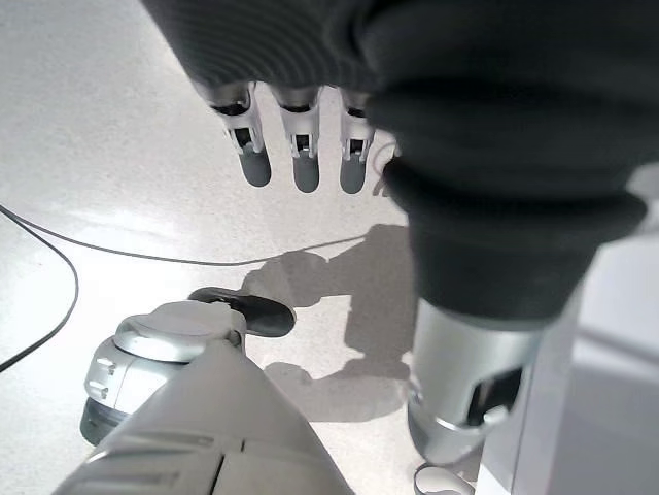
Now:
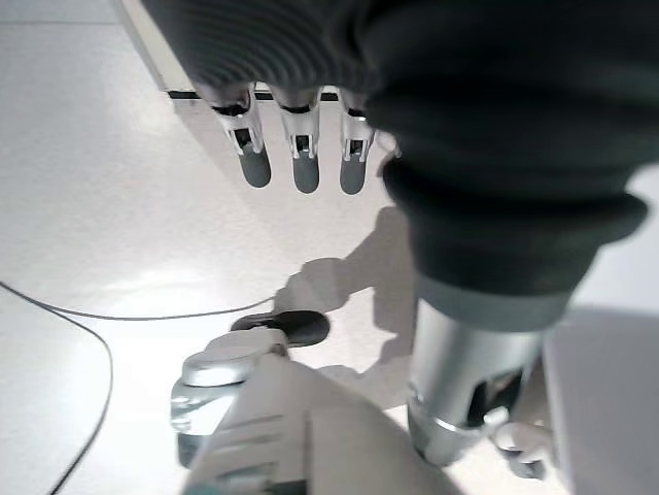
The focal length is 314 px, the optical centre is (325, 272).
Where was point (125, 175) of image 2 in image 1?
[130, 103]
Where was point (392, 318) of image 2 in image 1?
[358, 334]
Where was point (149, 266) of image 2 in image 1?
[126, 205]
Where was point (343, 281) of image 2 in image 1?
[320, 281]
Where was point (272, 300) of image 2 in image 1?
[243, 279]
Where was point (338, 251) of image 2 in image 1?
[325, 250]
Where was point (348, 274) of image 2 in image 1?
[327, 277]
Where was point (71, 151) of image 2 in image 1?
[82, 59]
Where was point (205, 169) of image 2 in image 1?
[217, 125]
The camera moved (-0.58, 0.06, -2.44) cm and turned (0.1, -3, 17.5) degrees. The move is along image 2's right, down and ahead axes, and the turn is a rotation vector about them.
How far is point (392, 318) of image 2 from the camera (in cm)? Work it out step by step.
In image 1: (358, 334)
Lens distortion: small
With the camera's turn undone = (358, 334) rotated by (-0.1, 3, -17.5) degrees = (392, 320)
Disparity in y = 320 - 318 = 2 px, too small to triangulate
Depth by eye ~ 68.7 cm
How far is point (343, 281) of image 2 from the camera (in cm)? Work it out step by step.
In image 1: (320, 281)
Lens distortion: small
With the camera's turn undone = (320, 281) rotated by (-0.1, 3, -17.5) degrees = (339, 280)
Disparity in x = 339 - 343 = -4 px, too small to triangulate
Depth by eye ~ 68.0 cm
